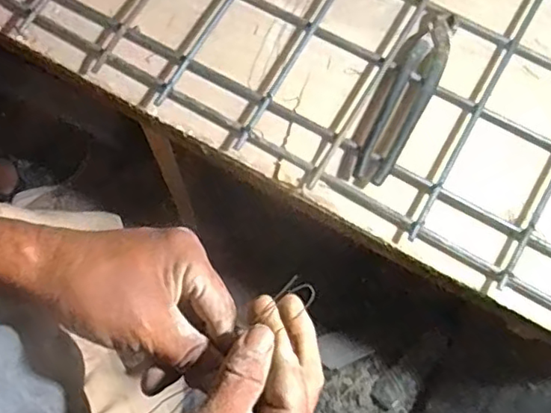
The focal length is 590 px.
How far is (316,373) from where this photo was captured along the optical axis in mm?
345

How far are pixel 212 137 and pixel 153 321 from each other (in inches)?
16.56

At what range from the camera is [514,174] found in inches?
28.42

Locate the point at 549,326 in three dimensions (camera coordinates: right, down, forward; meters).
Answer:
(0.305, 0.134, 0.673)

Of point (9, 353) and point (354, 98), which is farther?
point (354, 98)

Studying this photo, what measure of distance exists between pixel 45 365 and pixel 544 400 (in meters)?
0.655

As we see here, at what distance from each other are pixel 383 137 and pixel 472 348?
0.758 m

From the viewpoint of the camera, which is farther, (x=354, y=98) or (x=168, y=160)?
(x=168, y=160)

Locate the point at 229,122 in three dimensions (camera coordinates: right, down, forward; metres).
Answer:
(-0.055, -0.101, 0.707)

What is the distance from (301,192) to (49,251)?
0.418 m

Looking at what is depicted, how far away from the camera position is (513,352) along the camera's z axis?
48.33 inches

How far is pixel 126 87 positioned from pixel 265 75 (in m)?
0.171

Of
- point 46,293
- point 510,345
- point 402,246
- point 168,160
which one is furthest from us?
point 510,345

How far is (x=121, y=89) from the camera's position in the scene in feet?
2.376

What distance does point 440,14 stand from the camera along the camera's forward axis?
71.8 cm

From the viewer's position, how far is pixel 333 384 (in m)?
1.302

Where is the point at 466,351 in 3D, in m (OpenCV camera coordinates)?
(0.408, 0.310, 1.286)

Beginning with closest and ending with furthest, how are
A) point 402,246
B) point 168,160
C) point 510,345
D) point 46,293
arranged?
point 46,293, point 402,246, point 168,160, point 510,345

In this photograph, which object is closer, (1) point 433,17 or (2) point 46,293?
(2) point 46,293

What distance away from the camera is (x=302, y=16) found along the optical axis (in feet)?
2.399

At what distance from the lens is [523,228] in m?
0.684

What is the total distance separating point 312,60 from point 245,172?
160 mm

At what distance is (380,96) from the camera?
708 millimetres
